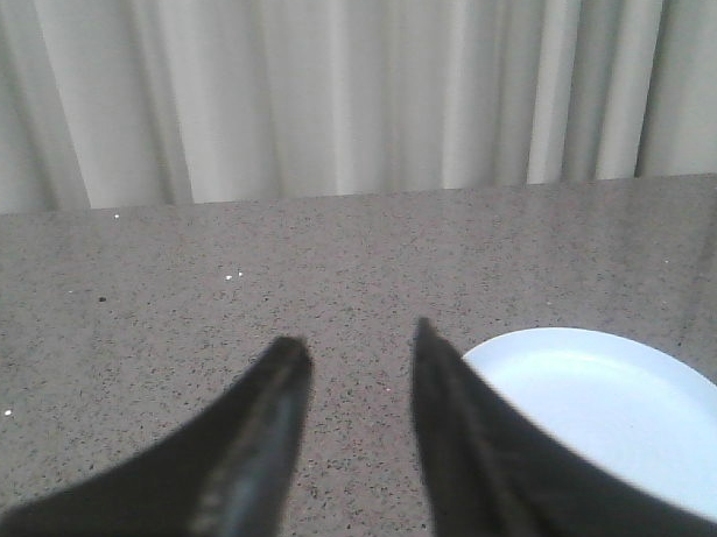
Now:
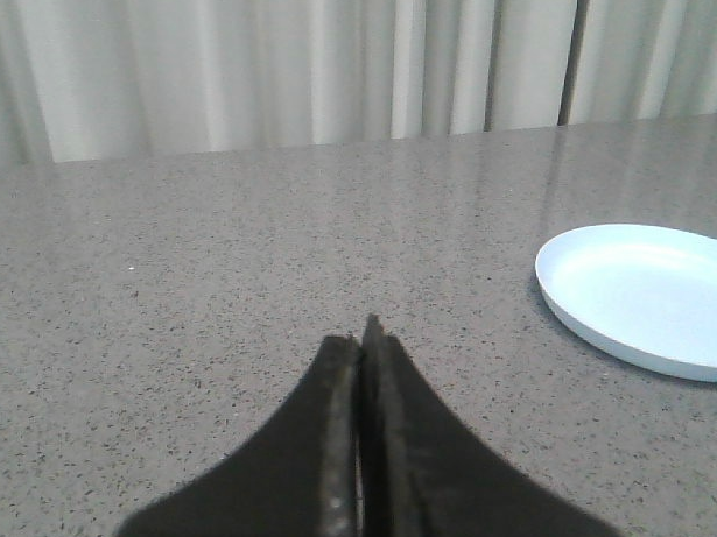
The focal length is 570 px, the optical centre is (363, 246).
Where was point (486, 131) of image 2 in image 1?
[636, 176]
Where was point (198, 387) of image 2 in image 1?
[314, 502]
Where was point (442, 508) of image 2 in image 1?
on the gripper
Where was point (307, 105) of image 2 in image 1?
[436, 149]
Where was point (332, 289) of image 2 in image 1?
hidden
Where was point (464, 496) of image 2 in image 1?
on the gripper
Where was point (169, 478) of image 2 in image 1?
out of view
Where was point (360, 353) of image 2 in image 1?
on the gripper
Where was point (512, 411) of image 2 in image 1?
out of view
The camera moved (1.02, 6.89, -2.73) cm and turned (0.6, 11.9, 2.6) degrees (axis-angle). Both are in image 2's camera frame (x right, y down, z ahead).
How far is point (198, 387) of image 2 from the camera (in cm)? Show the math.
Match in image 1: (314, 502)
Lens distortion: small
With the camera's turn undone = (314, 502) rotated by (-0.6, -11.9, -2.6) degrees = (203, 524)
Shift in y = 524 - 387 = 137 px
Pixels from centre = 524 - 246 = 278 px
Depth = (focal length × move down - pixels from centre × move ahead) / shift = (570 × 6.89 - 278 × (-2.73)) / 137 = (3927.3 - (-758.94)) / 137 = 4686.24 / 137 = 34.2 cm
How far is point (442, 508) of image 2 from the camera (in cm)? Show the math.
Match in image 1: it moves with the camera, so can't triangulate
Depth ≈ 6.4 cm
